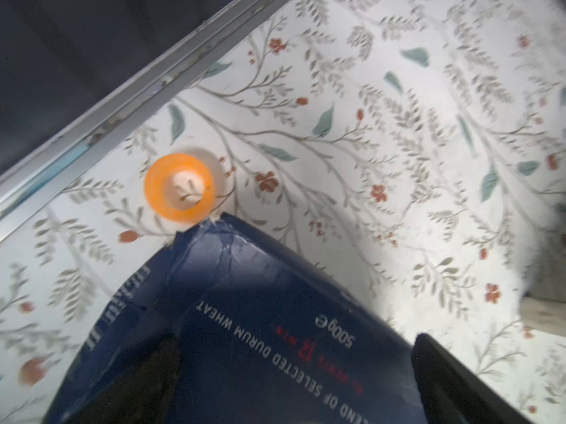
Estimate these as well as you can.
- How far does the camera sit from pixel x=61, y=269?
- It's 147 mm away.
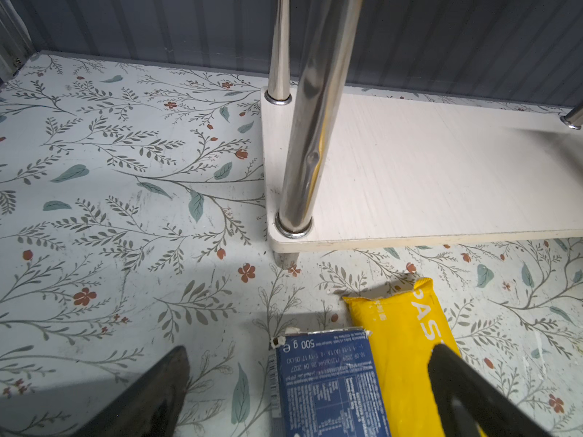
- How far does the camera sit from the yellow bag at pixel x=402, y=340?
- It's 191 mm away.
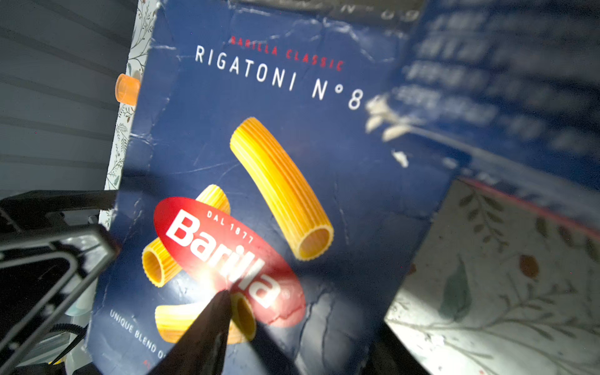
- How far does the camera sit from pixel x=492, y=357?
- It's 98 mm away.
